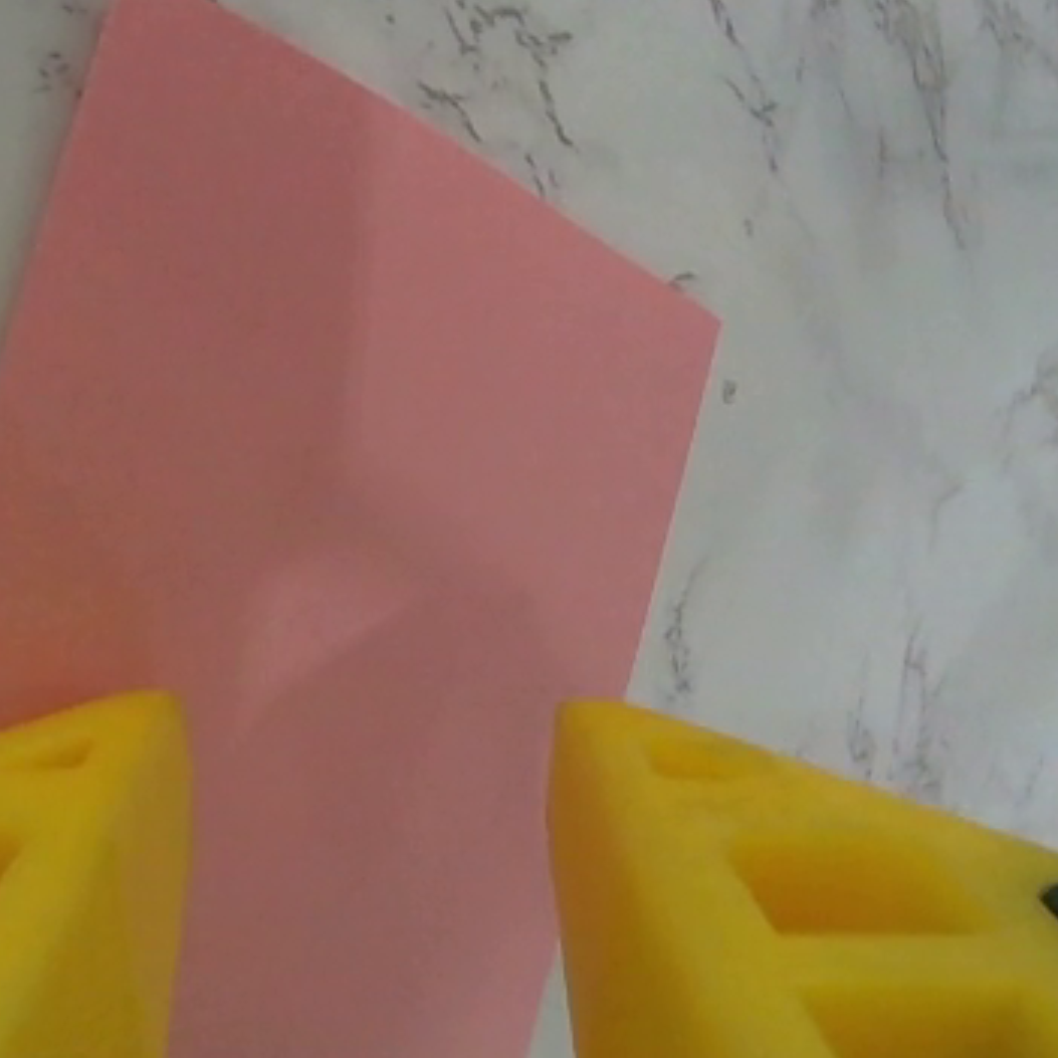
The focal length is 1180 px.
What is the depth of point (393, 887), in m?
0.123
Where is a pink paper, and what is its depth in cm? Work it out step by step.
Position in the image: (324, 468)
Endpoints: (178, 995), (425, 128)
Apparent span = √((425 - 178)² + (995 - 128)²) = 901 px
Real span ≈ 8.0 cm
Depth = focal length × real span / apparent span = 1180 × 8.0 / 901 = 10.5 cm
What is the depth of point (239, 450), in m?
0.098
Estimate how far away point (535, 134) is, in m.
0.120
